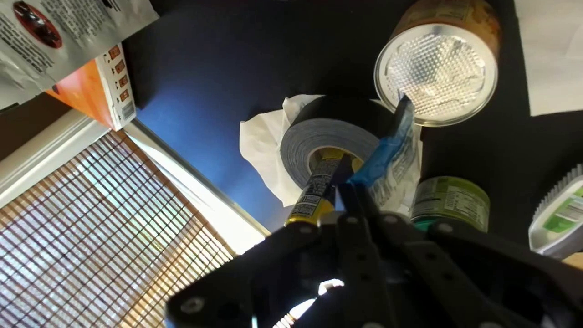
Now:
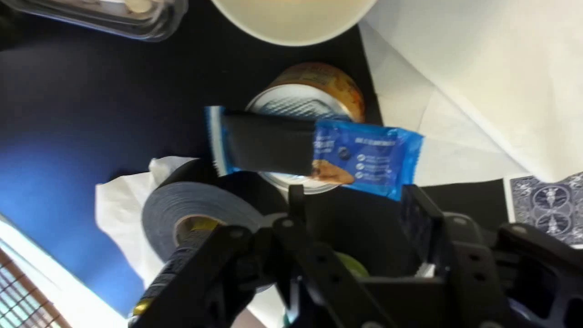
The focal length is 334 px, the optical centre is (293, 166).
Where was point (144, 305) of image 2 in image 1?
[294, 218]
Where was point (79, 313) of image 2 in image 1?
[221, 221]
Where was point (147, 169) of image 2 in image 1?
[281, 107]
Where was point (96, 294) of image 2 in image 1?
[240, 208]
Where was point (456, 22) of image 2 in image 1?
out of view
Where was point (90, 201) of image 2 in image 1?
[235, 135]
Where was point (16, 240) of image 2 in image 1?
[171, 165]
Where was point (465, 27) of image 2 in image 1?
out of view
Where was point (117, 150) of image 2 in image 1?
[254, 92]
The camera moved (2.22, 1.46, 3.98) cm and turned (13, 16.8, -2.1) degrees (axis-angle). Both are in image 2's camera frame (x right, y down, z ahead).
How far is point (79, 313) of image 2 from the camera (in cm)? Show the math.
Same point in image 1: (221, 221)
Lens distortion: small
Without the rotation = (221, 221) rotated by (-13, -16.8, 2.1) degrees = (94, 311)
Shift in x = 94 − 79 = 15 px
Pixels from centre = 94 − 293 = -199 px
Depth = (focal length × move right − pixels from centre × move ahead) ÷ shift = (334 × 2.22 − (-199) × 3.98) ÷ 15 = (741.48 − (-792.02)) ÷ 15 = 1533.5 ÷ 15 = 102.2 cm
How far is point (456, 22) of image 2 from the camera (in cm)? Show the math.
Same point in image 1: out of view, so can't triangulate
Estimated depth ≈ 22.6 cm
